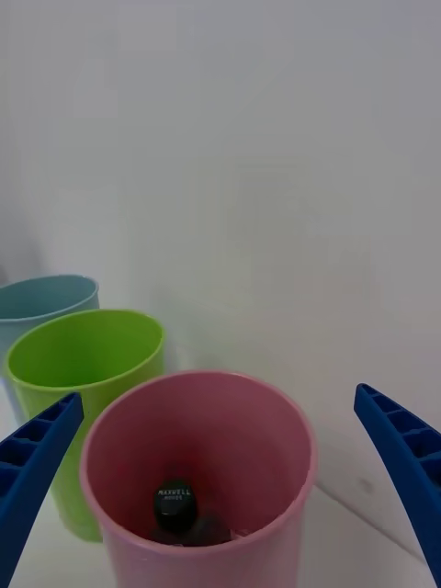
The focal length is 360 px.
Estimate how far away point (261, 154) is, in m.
0.387
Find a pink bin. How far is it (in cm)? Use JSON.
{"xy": [252, 456], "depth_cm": 33.7}
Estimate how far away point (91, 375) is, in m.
0.483
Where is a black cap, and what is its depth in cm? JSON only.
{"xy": [176, 507], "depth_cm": 31.2}
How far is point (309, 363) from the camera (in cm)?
42.6
